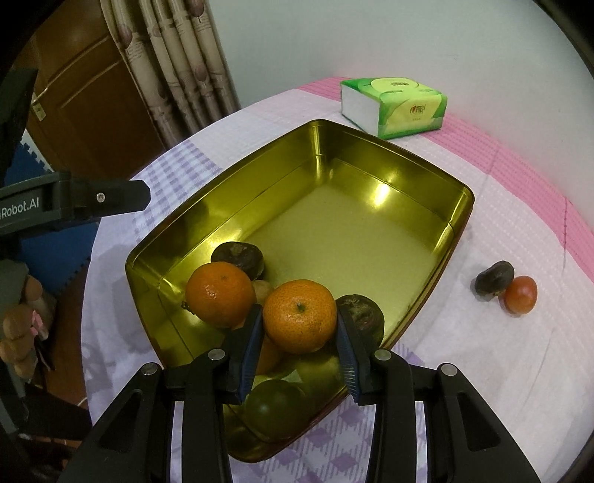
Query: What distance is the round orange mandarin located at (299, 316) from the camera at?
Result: 10.2 cm, roughly.
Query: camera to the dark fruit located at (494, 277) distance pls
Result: That's 12.3 cm.
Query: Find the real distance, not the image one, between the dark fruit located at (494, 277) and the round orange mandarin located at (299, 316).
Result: Best guess: 14.6 cm.
